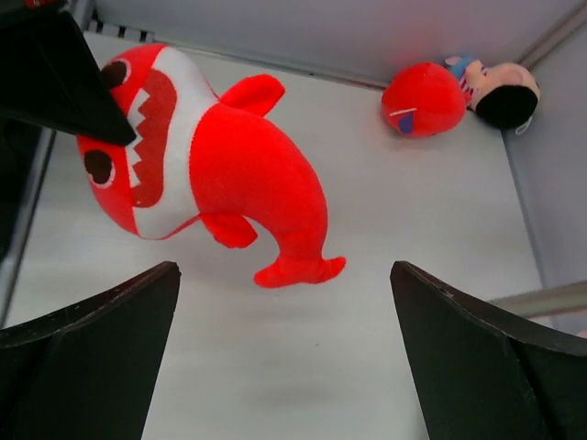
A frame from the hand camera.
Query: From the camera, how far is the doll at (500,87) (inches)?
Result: 23.2 in
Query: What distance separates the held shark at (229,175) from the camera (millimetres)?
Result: 230 mm
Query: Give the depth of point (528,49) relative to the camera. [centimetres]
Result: 62.5 cm
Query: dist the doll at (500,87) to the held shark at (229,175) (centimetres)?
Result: 56.2 cm
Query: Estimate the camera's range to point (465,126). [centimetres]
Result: 64.2 cm
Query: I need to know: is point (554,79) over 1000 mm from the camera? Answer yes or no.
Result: no
